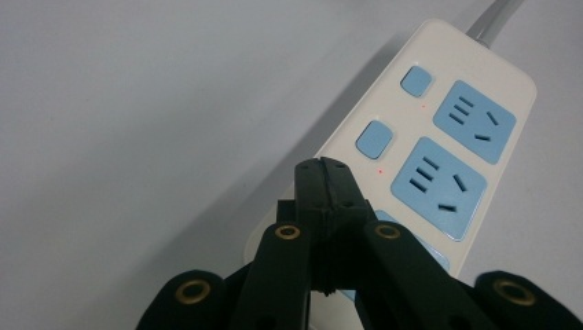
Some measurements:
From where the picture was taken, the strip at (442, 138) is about 5.2 inches away.
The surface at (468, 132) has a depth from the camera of 5.4 inches.
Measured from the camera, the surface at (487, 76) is 6.0 inches away.
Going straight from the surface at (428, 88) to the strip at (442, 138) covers 1.0 inches.
